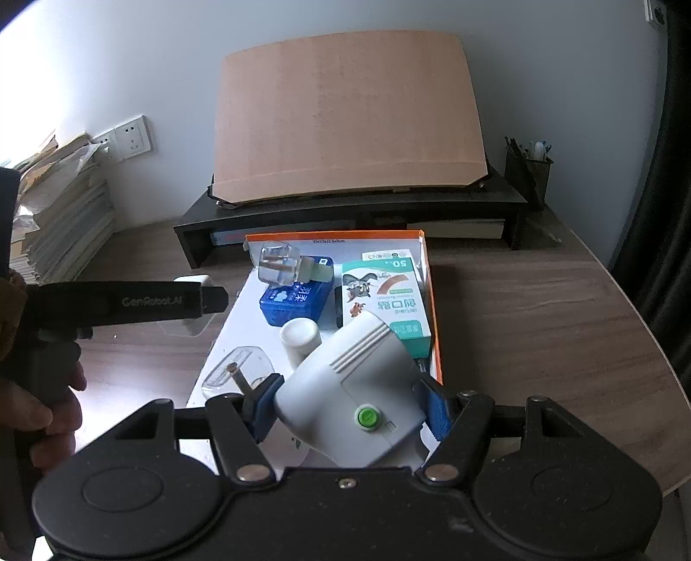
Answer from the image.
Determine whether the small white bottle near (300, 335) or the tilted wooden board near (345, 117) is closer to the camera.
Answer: The small white bottle.
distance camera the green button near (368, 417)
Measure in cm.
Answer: 10.8cm.
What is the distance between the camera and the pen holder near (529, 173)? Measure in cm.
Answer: 46.6cm.
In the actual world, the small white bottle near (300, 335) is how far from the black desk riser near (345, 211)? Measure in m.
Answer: 0.198m.
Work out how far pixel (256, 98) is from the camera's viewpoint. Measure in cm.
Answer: 39.8cm.
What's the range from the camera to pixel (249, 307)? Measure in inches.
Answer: 14.6in.
